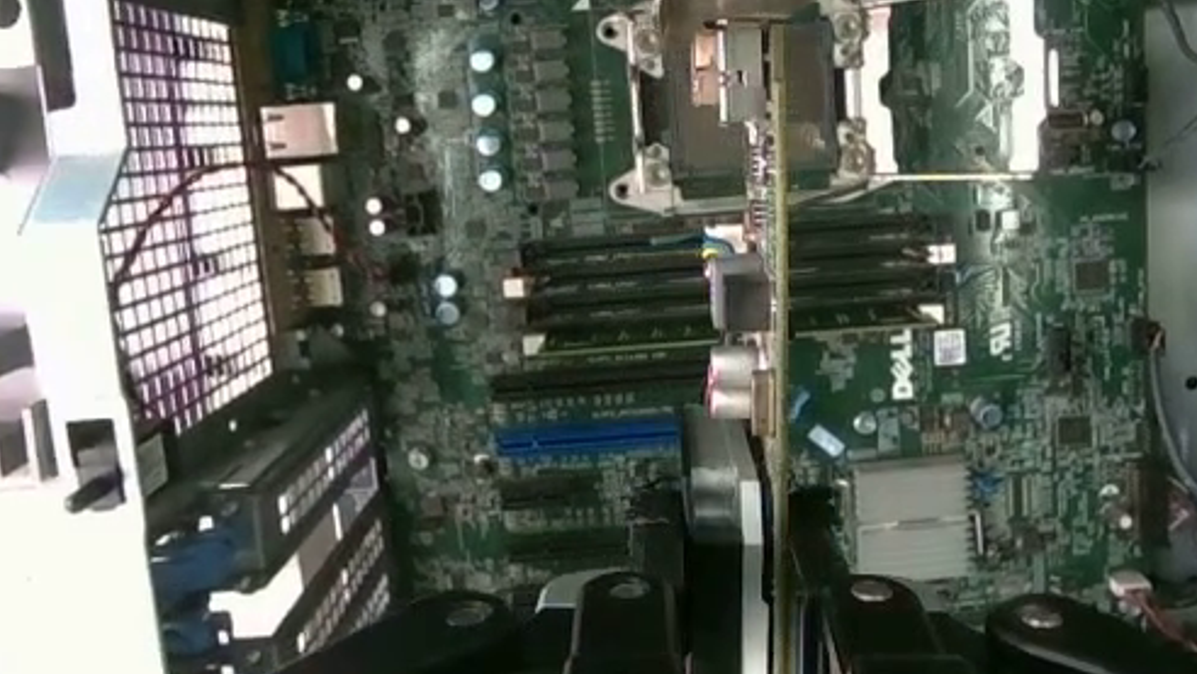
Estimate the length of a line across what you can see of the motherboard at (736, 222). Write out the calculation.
Actual size ~ 30.4 cm
Edges: (288, 229), (1142, 217)
Size in the image = sqrt((1142 - 288)**2 + (229 - 217)**2) = 854 px
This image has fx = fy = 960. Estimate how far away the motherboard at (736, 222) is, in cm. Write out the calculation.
Distance = focal length * actual size / size in the image = 960 * 30.4 / 854 = 34.2 cm
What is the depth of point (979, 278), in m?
0.349
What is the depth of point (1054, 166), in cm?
34.5
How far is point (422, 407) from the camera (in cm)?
35.1
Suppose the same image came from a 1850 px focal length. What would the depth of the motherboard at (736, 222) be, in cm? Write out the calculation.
Distance = focal length * actual size / size in the image = 1850 * 30.4 / 854 = 65.9 cm
